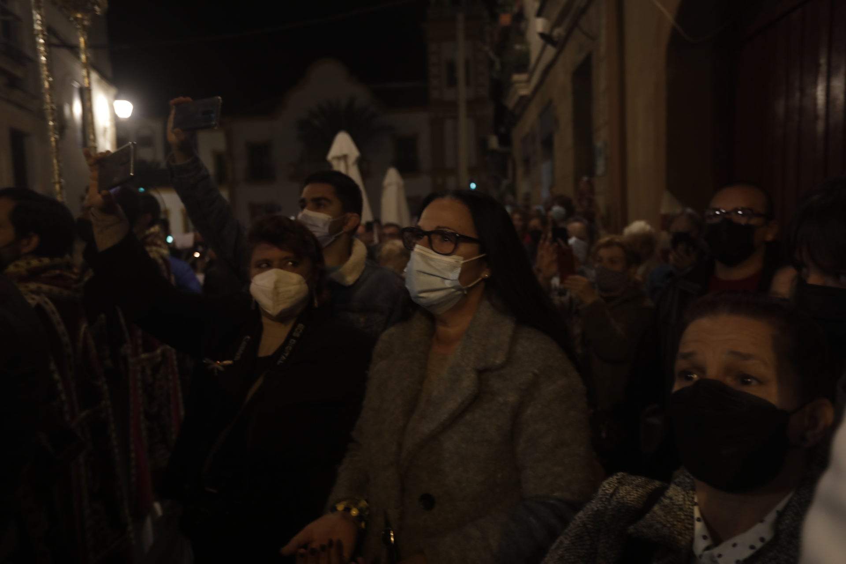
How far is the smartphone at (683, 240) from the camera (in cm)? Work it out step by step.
Edges: (670, 241), (697, 243)
True span parallel to the image plane ≈ 16.8 cm
Span in pixels = √((697 − 670)² + (243 − 241)²) = 27 px
Focal length ≈ 720 px
Distance = focal length × true span ÷ span in pixels = 720 × 16.8 ÷ 27 = 448.0 cm
